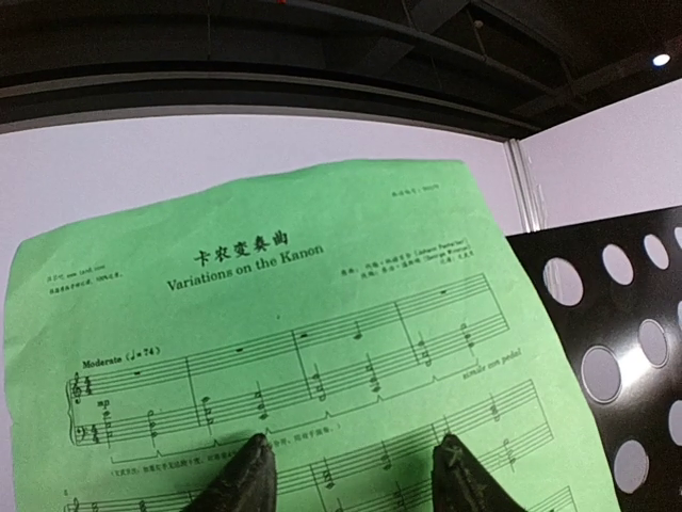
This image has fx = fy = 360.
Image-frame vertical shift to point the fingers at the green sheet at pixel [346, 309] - up
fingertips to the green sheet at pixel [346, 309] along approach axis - 3.5 centimeters
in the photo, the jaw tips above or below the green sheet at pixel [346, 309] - below
